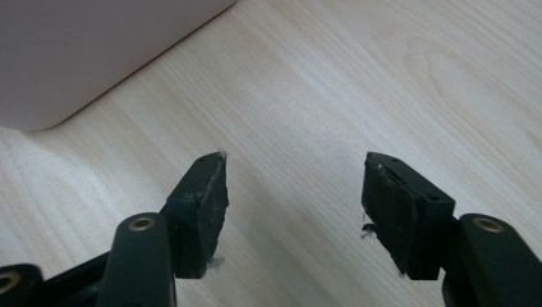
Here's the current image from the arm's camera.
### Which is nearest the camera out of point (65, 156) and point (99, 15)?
point (99, 15)

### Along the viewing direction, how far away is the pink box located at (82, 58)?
11.4 cm

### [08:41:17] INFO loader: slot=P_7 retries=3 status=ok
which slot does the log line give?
slot P_7

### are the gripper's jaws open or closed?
they're open, with a clear gap between them.

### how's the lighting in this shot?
it's soft and a bit dim, with no harsh glare.

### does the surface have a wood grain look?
yes, it has a pale wood grain pattern.

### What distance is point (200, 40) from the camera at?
15.3 cm

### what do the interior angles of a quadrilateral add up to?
they add up to 360 degrees.

